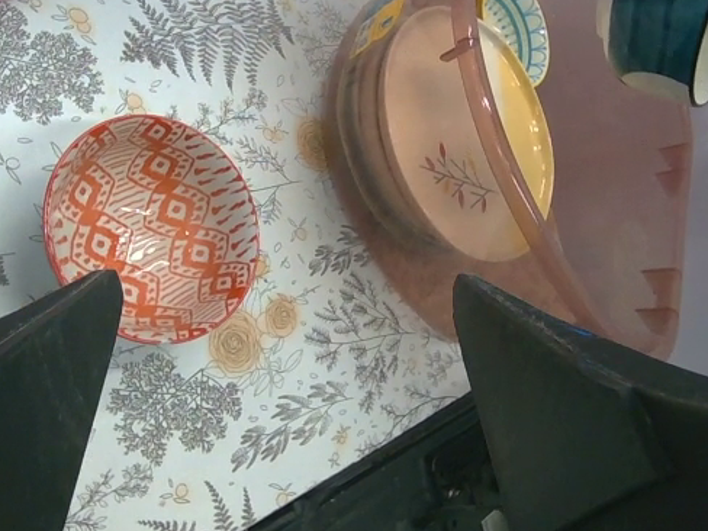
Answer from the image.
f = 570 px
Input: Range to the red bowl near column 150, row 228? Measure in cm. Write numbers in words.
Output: thirty-three centimetres
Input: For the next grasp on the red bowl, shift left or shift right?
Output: left
